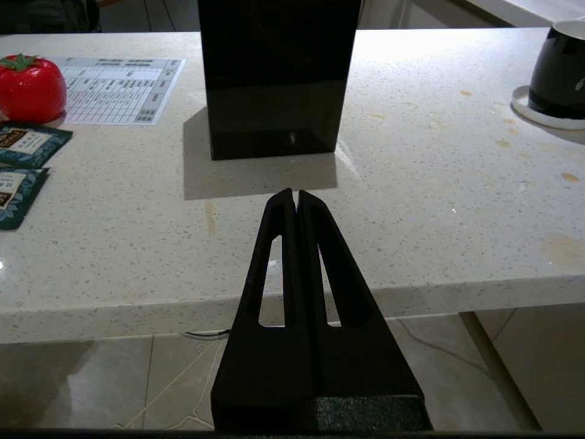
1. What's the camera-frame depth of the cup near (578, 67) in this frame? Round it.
about 47 centimeters
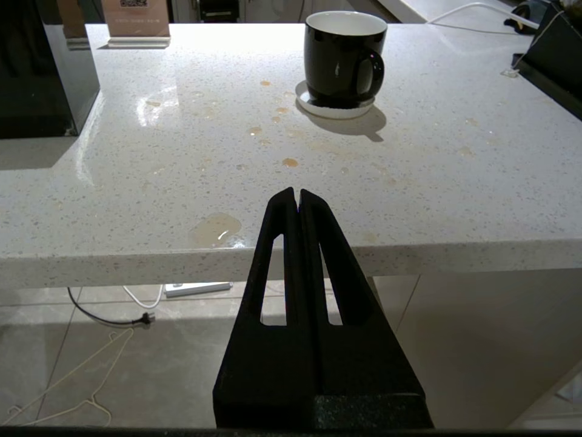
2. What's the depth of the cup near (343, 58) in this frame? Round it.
about 45 centimeters
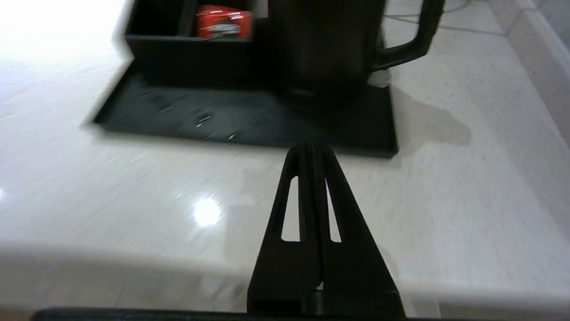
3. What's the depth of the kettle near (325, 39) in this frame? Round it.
about 28 centimeters
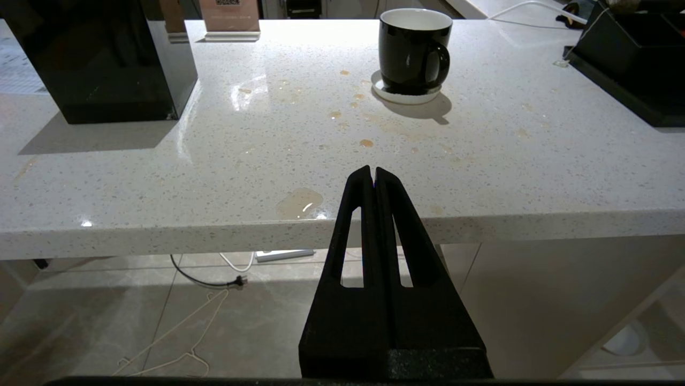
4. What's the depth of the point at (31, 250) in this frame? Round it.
about 31 centimeters
